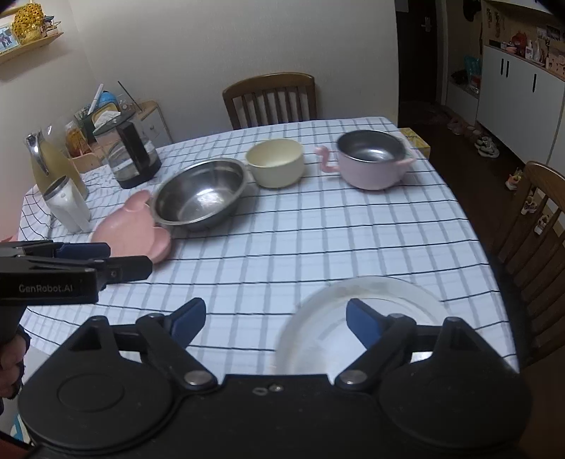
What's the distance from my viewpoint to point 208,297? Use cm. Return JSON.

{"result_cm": 35.3}

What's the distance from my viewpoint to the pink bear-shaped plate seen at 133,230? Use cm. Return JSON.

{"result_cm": 48.5}

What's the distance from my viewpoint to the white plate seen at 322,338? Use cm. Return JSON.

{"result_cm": 27.8}

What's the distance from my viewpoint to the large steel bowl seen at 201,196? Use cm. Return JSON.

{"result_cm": 52.0}

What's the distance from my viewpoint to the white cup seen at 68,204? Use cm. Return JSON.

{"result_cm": 46.3}

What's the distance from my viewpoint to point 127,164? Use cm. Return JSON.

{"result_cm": 58.1}

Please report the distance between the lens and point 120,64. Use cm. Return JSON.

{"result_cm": 99.7}

